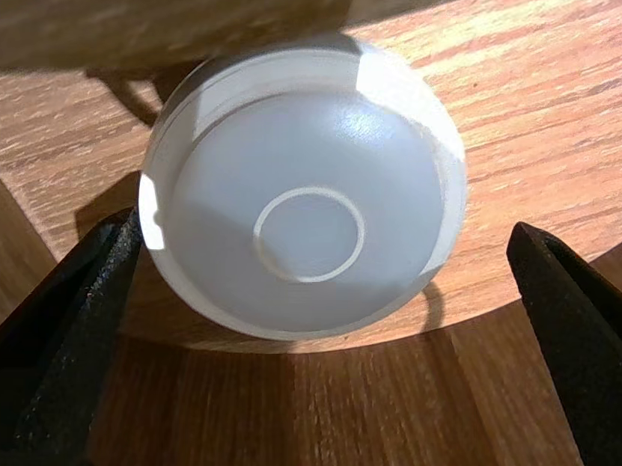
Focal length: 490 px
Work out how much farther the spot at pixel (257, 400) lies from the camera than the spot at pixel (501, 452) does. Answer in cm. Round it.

3 centimeters

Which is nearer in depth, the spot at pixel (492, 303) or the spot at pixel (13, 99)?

the spot at pixel (13, 99)

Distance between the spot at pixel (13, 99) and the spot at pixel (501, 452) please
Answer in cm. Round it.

19 centimeters

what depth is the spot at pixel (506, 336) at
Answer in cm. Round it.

20 centimeters

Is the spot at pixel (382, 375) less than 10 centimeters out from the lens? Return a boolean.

false

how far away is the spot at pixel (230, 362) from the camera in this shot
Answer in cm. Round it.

21 centimeters

